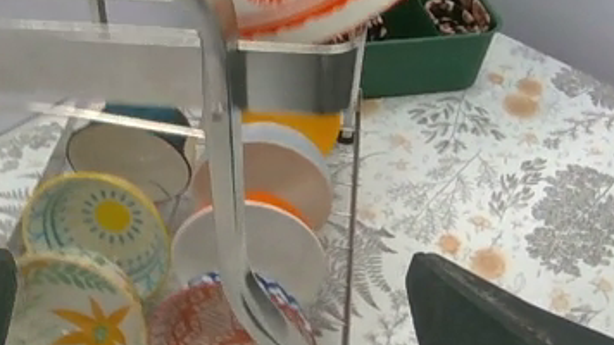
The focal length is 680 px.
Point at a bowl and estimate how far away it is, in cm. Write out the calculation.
Location: (97, 213)
Endpoints: (31, 198), (169, 252)
Apparent size = sqrt((169 - 31)**2 + (252 - 198)**2) = 148 px
Physical size ~ 11.5 cm
Distance = focal length * physical size / apparent size = 680 * 11.5 / 148 = 52.8 cm
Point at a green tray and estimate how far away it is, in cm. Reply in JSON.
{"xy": [414, 61], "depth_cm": 74.2}
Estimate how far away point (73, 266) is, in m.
0.504
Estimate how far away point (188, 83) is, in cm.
24.2
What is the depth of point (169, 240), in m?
0.525
